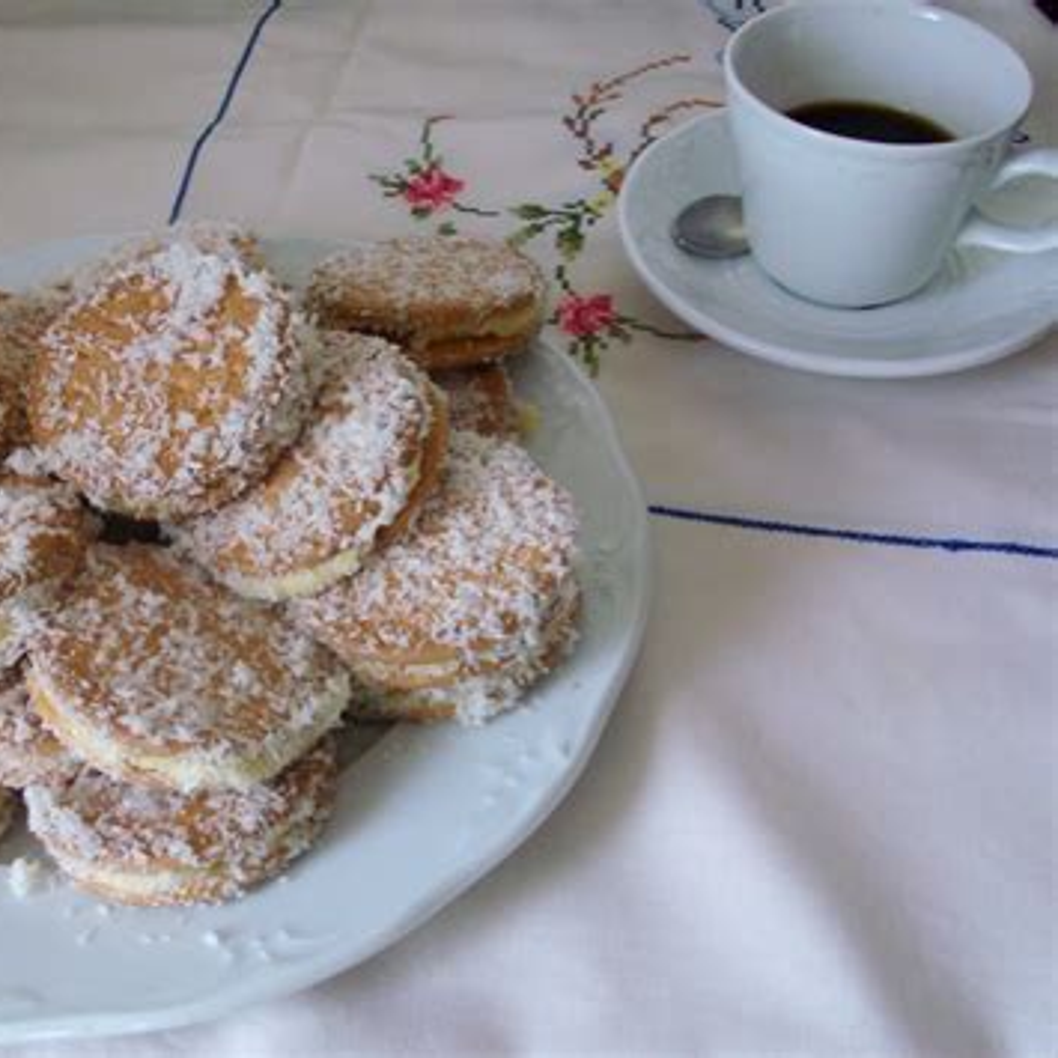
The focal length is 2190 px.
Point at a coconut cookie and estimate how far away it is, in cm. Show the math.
Pixel: (180, 678)
Opposite edges: (37, 636), (335, 722)
Apparent size = √((335 - 37)² + (722 - 636)²) = 310 px
Physical size ≈ 6.3 cm
Depth = focal length · physical size / apparent size = 2190 · 6.3 / 310 = 44.5 cm
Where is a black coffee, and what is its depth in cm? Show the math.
Pixel: (868, 123)
Opposite edges: (788, 111), (952, 135)
Apparent size = √((952 - 788)² + (135 - 111)²) = 166 px
Physical size ≈ 4.3 cm
Depth = focal length · physical size / apparent size = 2190 · 4.3 / 166 = 56.7 cm
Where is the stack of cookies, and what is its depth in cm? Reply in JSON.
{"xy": [123, 564], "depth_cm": 46.3}
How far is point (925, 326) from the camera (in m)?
0.553
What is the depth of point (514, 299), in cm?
50.8
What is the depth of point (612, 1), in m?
0.707
